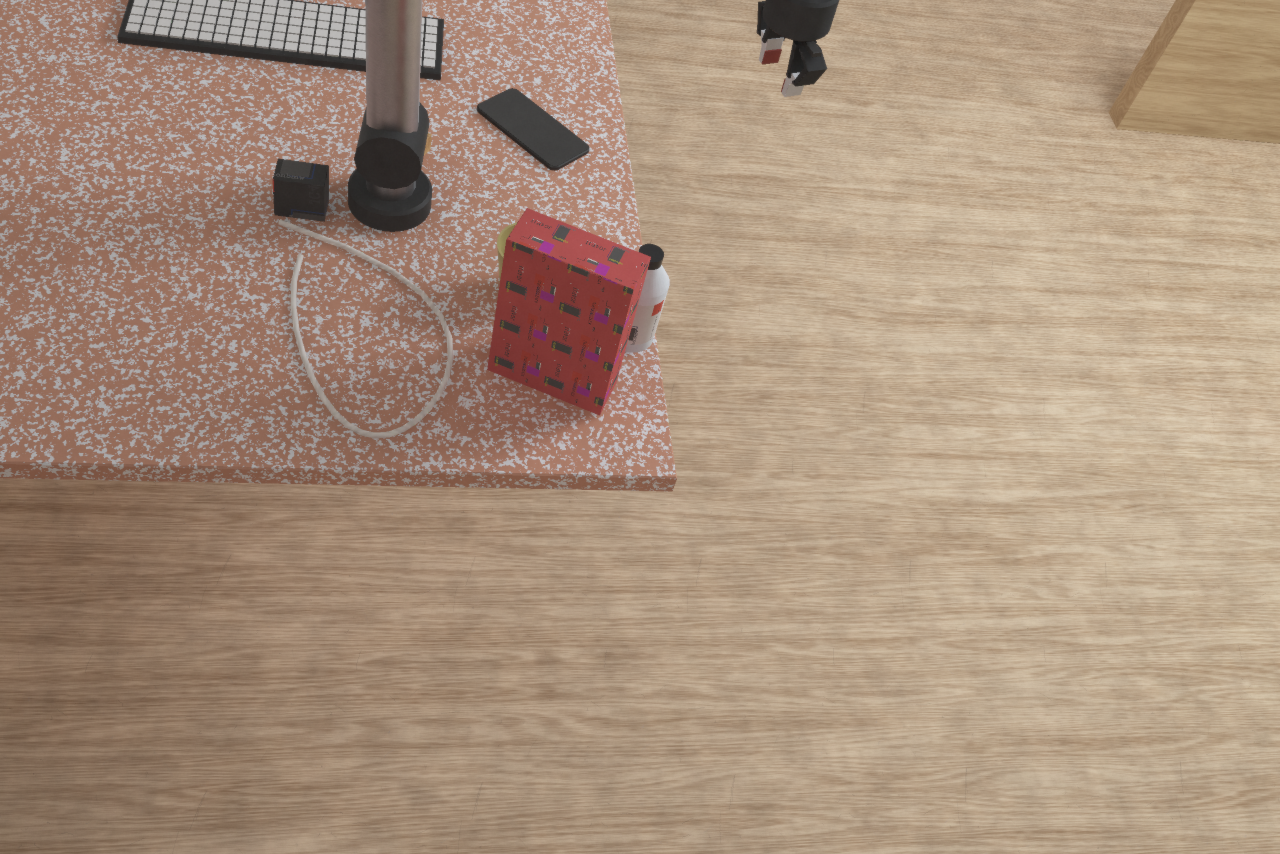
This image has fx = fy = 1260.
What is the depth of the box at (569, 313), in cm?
138.7
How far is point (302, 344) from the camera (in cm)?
145.4
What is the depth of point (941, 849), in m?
1.881
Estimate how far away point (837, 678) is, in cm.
202.4
